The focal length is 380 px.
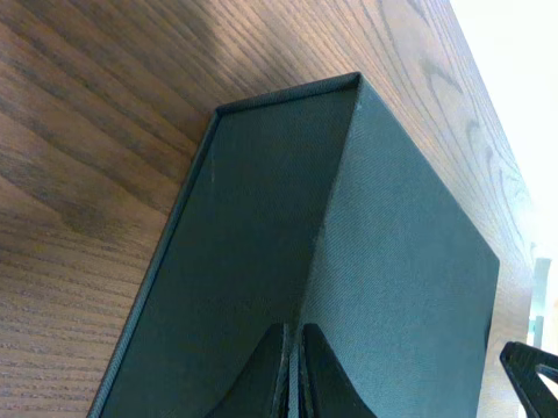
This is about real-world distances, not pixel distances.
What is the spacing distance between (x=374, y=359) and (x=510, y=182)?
2.049ft

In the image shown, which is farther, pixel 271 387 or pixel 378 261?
pixel 378 261

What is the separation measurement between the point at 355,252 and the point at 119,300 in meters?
0.095

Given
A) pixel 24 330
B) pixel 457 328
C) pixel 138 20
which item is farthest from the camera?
pixel 457 328

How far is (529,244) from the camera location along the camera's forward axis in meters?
0.801

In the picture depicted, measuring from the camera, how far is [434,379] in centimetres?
18.2

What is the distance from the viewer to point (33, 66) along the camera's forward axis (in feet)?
0.419

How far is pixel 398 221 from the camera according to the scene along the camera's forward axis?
0.511ft

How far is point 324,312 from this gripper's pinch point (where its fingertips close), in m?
0.026

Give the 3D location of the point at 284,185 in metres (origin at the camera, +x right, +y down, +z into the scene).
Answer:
(0.002, -0.009, 0.135)

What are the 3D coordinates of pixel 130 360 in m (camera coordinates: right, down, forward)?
(-0.057, 0.059, 0.147)

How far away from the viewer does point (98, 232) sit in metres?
0.145

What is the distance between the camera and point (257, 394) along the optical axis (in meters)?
0.061

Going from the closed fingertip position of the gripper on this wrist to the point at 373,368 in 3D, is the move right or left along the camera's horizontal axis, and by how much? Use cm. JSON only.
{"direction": "right", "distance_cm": 3.4}

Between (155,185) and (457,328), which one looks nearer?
(155,185)

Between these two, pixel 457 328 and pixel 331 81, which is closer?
pixel 331 81

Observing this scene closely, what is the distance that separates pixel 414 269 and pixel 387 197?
0.041 m

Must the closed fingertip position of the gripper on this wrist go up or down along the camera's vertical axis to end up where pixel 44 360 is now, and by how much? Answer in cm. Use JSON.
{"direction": "down", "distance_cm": 1.9}

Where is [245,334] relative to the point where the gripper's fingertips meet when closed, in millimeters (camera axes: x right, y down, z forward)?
(-13, 6, 24)

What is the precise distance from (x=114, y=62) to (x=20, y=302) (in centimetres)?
9.3

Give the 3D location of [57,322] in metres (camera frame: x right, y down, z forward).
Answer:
(-0.079, 0.040, 0.136)

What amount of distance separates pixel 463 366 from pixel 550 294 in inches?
43.19

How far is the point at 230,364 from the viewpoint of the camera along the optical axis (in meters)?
0.119

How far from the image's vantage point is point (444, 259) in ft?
0.642

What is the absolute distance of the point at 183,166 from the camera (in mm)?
170

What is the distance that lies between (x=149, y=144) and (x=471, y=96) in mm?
441

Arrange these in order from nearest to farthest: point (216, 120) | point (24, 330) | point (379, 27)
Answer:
point (24, 330)
point (216, 120)
point (379, 27)
